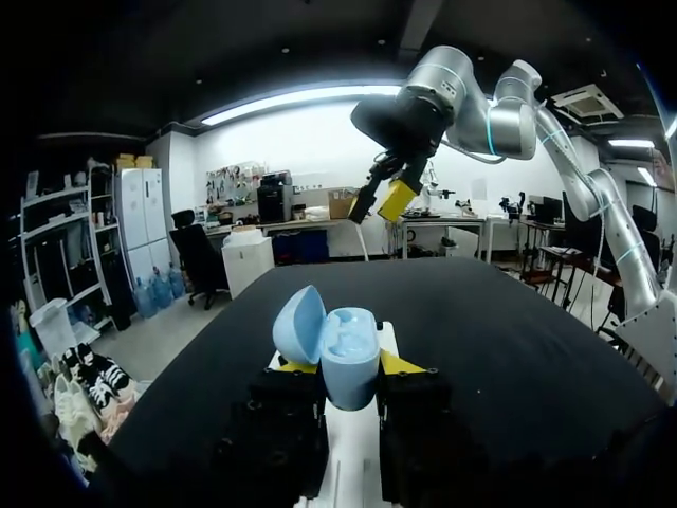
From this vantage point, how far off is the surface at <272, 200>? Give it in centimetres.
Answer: 251 cm.
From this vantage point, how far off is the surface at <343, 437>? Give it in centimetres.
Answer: 15 cm.
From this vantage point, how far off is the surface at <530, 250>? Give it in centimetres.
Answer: 236 cm.
